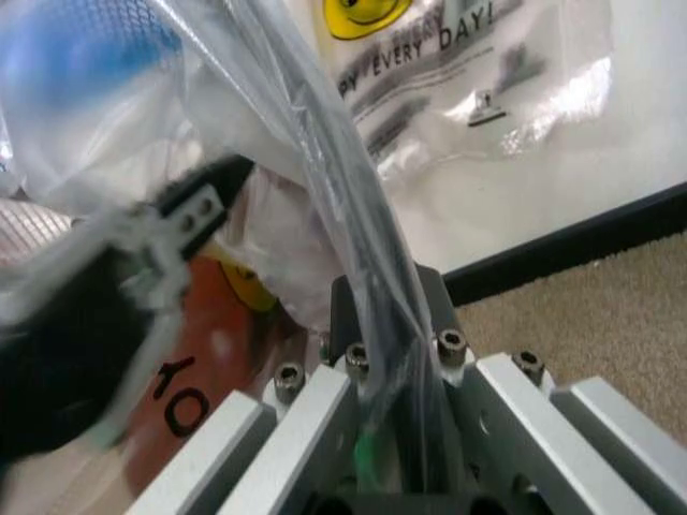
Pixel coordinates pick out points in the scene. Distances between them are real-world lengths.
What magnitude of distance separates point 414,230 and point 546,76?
0.213 meters

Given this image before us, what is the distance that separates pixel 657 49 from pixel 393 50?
0.821 ft

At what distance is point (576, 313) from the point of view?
423 mm

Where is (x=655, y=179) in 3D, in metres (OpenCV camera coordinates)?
(0.355, -0.068, 0.388)

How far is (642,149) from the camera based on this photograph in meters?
0.375

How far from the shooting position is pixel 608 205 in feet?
1.355

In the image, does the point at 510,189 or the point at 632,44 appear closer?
the point at 632,44

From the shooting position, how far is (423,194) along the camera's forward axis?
1.499 ft

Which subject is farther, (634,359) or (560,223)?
(560,223)

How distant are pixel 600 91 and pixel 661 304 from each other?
0.708 ft

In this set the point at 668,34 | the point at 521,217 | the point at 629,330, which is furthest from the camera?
the point at 521,217

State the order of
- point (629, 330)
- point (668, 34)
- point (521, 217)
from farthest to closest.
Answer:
point (521, 217) > point (629, 330) > point (668, 34)

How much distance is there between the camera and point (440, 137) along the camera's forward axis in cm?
39.6

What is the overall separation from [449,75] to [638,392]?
0.305 m

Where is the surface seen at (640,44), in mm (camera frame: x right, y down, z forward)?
(289, -155, 331)

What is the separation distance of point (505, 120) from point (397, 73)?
118 mm

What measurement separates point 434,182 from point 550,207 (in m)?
0.144

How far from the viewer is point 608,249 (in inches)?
17.06

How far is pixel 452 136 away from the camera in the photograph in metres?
0.387

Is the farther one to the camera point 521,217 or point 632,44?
point 521,217

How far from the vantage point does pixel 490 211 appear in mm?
449

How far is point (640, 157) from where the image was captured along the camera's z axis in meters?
0.380

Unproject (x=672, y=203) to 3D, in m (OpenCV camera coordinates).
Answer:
(0.378, -0.049, 0.391)
